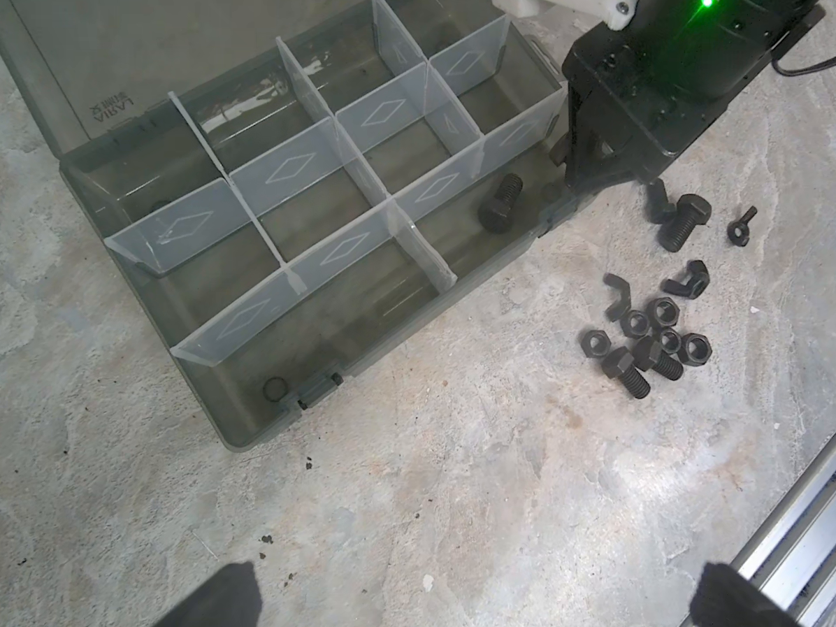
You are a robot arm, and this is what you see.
How far must I translate sideways so my jaws align with the screw near x=693, y=207? Right: 162 mm.
What lateral and vertical jog brings the TCP onto the line toward the translucent divider near x=469, y=61? Left: 8 mm / up: 86 mm.
Quick check: fingertips to the screw near x=693, y=207, along the approach axis, how far? 289 mm.
If the end effector travels 800 mm straight along where it's pointed, does it stop short of the translucent divider near x=469, y=61? Write 1 for yes and 0 for no. 0
